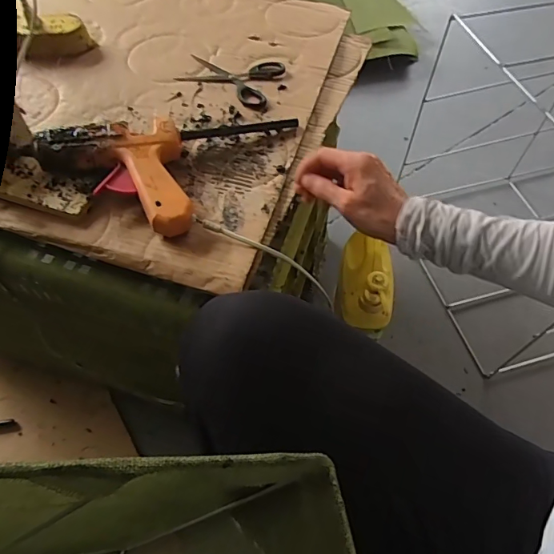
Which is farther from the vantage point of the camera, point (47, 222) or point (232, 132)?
point (232, 132)

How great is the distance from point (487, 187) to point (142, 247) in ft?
2.633

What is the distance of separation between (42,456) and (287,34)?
74.7 cm

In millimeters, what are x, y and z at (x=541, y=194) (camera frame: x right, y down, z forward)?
(568, -178, 989)

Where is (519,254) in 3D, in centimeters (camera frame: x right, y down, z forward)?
(20.2, -1.9, 38.3)

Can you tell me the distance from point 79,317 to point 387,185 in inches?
15.44

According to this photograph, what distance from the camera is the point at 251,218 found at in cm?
51.1

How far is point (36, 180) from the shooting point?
0.524m

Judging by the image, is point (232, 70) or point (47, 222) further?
point (232, 70)

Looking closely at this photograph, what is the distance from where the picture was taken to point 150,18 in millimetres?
727

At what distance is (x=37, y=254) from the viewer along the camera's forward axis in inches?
20.71

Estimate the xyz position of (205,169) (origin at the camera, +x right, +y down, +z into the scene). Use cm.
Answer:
(-8.6, -12.9, 55.4)

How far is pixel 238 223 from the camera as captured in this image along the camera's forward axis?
50.6 cm

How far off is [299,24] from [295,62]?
0.347 feet

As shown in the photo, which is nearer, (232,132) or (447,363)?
(232,132)

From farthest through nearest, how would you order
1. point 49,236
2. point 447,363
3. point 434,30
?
point 434,30 → point 447,363 → point 49,236

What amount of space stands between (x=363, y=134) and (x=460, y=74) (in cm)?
26.0

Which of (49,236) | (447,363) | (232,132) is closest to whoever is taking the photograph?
(49,236)

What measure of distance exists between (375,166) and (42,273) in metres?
0.376

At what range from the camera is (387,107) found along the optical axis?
1.175 meters

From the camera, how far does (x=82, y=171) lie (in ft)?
1.724

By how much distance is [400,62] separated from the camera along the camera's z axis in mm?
1207

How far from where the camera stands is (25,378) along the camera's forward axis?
2.488 feet
